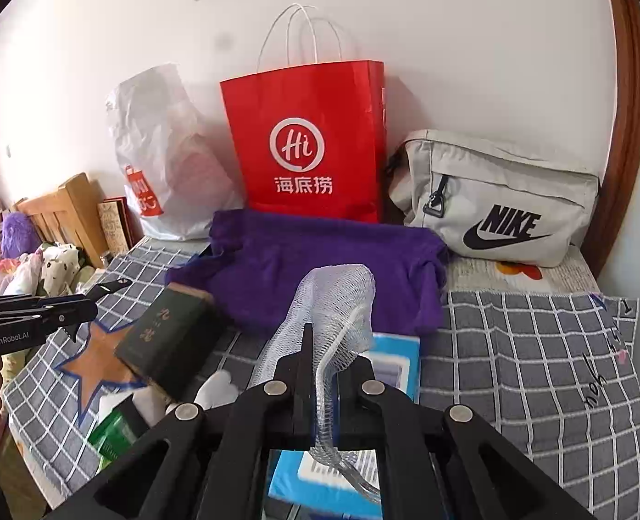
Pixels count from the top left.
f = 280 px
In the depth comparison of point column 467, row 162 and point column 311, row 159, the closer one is point column 467, row 162.
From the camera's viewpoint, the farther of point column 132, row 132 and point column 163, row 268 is point column 163, row 268.
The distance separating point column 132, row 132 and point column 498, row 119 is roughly 0.611m.
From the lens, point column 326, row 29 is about 0.359m away.
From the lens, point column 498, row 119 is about 0.372m away.
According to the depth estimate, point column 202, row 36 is 0.398m from the camera.
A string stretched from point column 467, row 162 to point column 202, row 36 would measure 0.545m.
